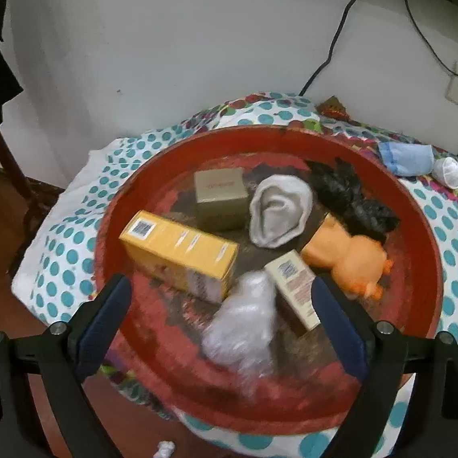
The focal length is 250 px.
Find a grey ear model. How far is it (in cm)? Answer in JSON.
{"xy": [279, 209], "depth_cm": 20.0}
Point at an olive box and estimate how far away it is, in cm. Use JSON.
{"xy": [220, 193], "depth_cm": 21.6}
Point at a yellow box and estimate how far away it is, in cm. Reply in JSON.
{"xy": [178, 253], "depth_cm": 16.7}
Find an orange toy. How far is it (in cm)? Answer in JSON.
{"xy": [347, 257], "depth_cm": 17.3}
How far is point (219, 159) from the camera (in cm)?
32.1
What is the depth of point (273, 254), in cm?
22.4
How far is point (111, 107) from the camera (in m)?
0.603
